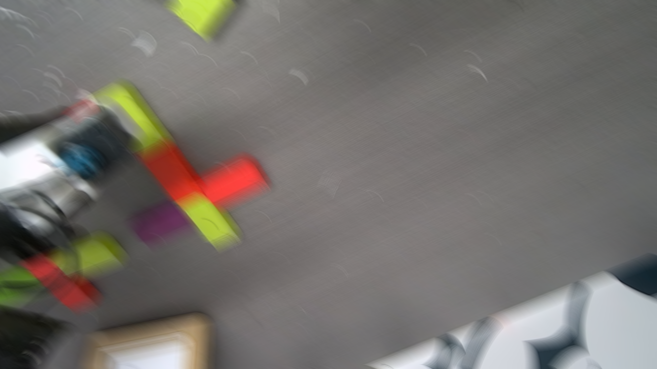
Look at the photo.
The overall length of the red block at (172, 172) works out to 6 centimeters.
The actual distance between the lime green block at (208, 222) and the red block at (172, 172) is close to 6 centimeters.
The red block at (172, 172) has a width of 3 centimeters.
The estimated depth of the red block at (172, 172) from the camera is 31 centimeters.
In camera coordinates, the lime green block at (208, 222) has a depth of 33 centimeters.
